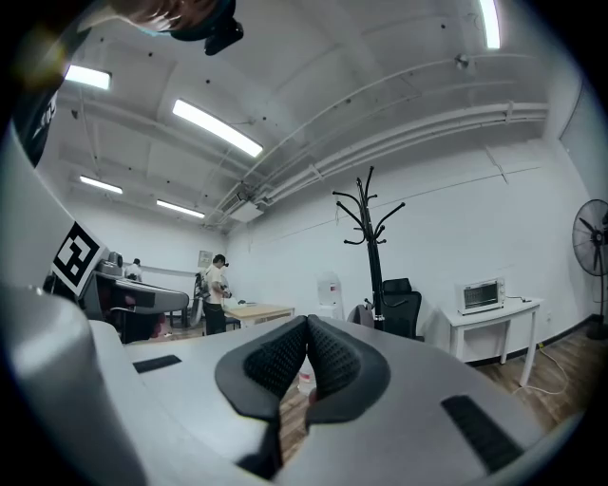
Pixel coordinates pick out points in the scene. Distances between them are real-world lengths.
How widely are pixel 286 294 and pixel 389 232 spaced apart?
211.0 centimetres

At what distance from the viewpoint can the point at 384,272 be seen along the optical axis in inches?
67.91

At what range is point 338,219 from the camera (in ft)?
7.643

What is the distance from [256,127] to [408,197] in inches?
107.75

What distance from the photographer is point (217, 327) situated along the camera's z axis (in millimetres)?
2055

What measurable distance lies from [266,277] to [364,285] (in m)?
2.192

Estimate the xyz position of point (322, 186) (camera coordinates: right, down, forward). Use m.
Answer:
(0.294, -1.146, 2.706)

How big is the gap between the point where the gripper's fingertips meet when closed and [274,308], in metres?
2.720

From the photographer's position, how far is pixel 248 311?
7.010 ft

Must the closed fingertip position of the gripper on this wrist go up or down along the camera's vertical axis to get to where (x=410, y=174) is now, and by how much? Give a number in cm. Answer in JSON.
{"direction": "up", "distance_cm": 107.6}

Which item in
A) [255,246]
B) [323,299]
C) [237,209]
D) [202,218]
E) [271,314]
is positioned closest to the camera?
[323,299]

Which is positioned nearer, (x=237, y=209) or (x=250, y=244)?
(x=237, y=209)

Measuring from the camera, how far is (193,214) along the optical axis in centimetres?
320.3

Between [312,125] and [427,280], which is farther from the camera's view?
[312,125]

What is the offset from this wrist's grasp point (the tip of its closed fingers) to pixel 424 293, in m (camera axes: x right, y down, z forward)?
(1.370, 0.521, 1.261)

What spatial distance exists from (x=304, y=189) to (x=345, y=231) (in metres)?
1.435

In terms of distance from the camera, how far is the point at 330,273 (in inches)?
79.41

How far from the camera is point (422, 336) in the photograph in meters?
0.951

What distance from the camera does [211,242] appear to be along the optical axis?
15.479 feet

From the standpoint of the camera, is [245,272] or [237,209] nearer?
[237,209]

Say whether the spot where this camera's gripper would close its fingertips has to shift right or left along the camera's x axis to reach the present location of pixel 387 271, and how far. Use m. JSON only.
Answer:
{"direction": "right", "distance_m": 1.031}

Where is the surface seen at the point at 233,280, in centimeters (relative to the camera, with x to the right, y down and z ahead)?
(-238.3, 114.9, 425.7)

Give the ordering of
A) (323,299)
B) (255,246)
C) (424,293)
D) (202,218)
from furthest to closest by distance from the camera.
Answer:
1. (202,218)
2. (255,246)
3. (323,299)
4. (424,293)

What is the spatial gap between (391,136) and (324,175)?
1136 millimetres

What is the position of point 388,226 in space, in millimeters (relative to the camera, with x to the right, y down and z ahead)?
(1096, -251, 1807)

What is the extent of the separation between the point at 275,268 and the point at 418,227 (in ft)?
8.858

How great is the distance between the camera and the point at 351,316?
562mm
